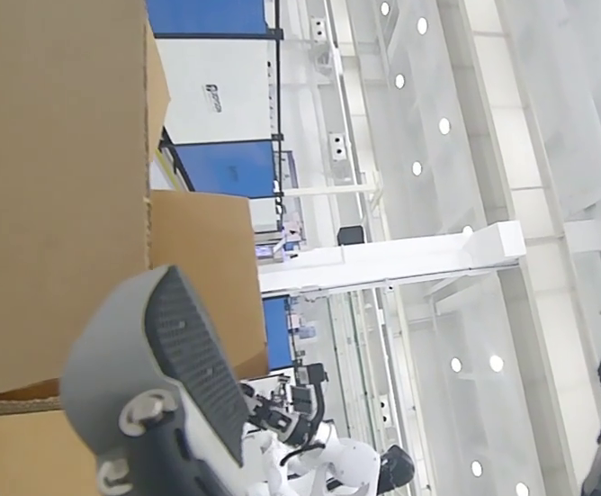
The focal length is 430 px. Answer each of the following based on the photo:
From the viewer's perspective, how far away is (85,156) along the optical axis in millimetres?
176

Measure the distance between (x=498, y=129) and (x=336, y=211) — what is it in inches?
112.43

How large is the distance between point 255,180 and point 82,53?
14.439 feet

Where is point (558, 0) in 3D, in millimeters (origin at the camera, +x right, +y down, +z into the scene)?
(2693, -2693, 4194)

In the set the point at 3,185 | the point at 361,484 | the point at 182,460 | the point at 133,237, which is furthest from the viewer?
the point at 361,484

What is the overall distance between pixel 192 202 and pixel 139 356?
0.489 metres

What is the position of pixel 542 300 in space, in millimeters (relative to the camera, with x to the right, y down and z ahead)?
(2719, 582, 4409)

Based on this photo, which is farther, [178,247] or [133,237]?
[178,247]

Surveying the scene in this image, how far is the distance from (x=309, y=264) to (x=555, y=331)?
3.297 m

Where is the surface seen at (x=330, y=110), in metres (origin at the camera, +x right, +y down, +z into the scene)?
(0.480, -2.156, 6.938)

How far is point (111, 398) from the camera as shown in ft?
0.288

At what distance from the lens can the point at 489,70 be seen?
4.892 meters

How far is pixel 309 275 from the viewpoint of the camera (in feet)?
19.745

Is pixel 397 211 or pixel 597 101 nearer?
pixel 597 101

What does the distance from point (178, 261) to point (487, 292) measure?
553.5 cm

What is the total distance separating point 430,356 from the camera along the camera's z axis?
6.471m

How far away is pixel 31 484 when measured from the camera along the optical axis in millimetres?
208

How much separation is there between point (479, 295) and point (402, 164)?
7.962ft

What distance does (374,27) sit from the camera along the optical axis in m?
7.081

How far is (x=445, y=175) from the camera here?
5.674 metres

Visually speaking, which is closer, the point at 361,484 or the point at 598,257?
the point at 361,484

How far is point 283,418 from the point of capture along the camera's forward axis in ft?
2.425

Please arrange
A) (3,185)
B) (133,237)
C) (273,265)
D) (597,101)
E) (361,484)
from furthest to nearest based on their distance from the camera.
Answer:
1. (273,265)
2. (597,101)
3. (361,484)
4. (3,185)
5. (133,237)
